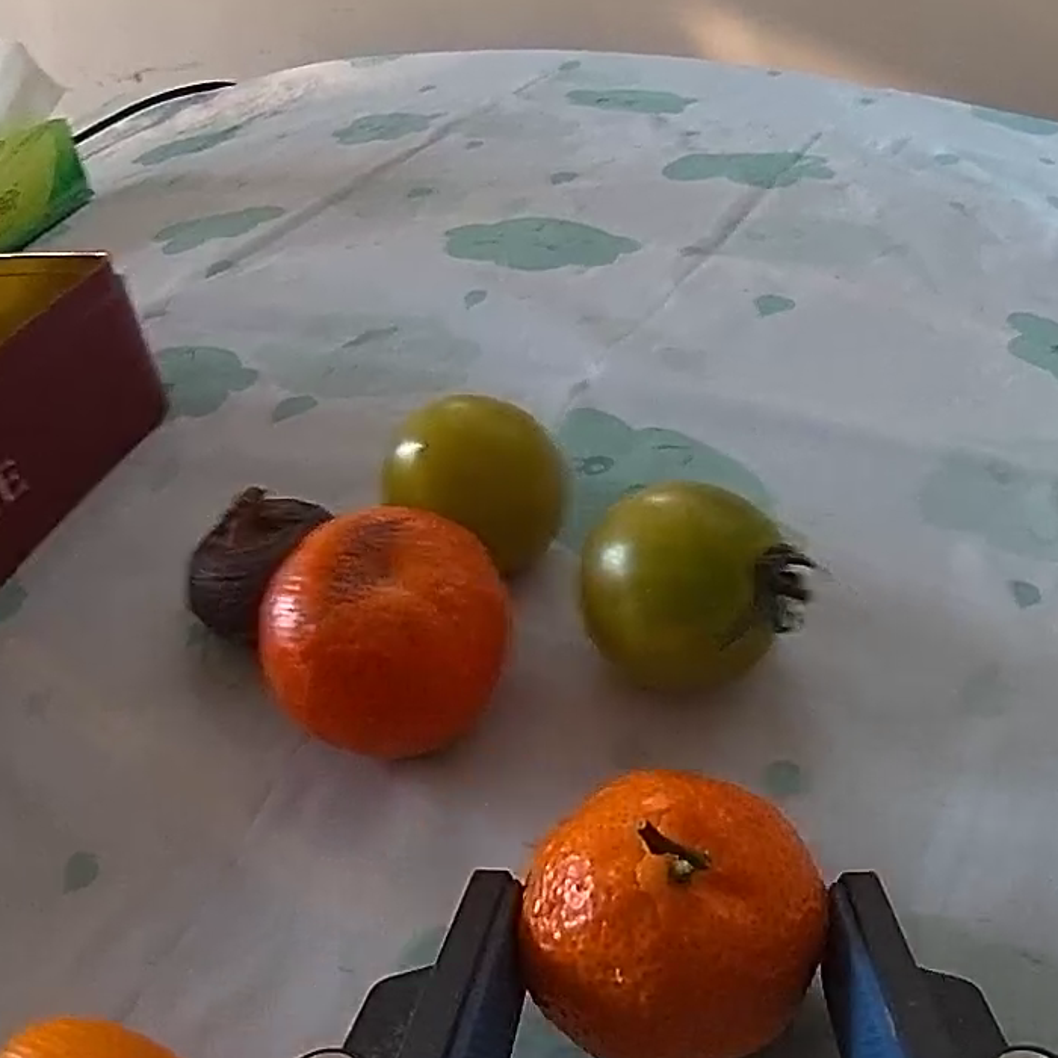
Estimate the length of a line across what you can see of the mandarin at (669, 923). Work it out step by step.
Physical span ≈ 3.6 cm
Edge pixels: (519, 923), (825, 923)
Span in pixels = 825 − 519 = 306 px
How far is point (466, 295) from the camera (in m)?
0.266
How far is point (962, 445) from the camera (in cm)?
21.1
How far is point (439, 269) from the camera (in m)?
0.281
